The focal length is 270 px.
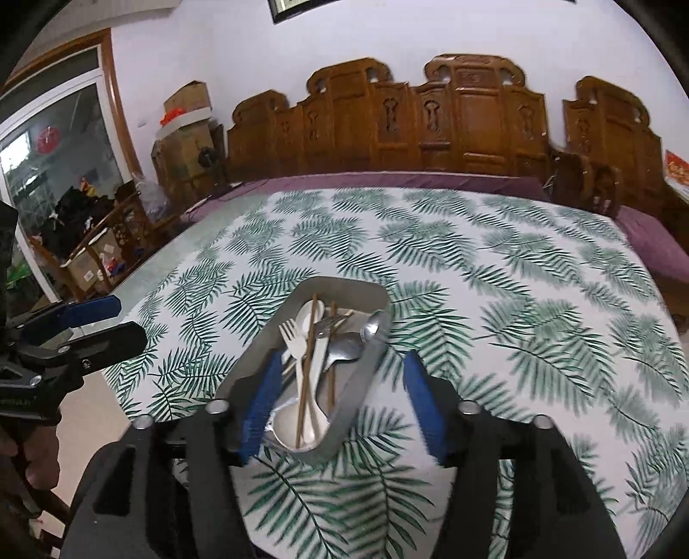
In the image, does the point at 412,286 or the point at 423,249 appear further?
the point at 423,249

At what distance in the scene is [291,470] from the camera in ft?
0.678

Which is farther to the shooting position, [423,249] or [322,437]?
[423,249]

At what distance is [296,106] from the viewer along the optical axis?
4.475ft

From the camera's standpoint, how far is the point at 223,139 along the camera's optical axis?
1.759 meters

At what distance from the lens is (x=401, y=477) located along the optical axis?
18.6cm

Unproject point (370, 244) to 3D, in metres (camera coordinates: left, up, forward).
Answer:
(-0.052, 0.086, 0.495)

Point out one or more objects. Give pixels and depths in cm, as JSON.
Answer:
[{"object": "metal tray", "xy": [370, 374], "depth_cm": 26.5}]

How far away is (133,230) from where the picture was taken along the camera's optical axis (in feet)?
3.263

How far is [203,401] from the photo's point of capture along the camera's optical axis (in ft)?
0.924

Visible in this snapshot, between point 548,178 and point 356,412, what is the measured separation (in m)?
1.267

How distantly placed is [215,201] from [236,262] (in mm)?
1242

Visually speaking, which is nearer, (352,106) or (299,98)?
(352,106)

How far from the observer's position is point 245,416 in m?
0.078

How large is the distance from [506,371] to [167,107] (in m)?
2.703

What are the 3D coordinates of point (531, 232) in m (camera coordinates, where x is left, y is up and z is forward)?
(-0.390, 0.119, 0.438)

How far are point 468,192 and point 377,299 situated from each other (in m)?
0.510

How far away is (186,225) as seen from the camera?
1.447 metres
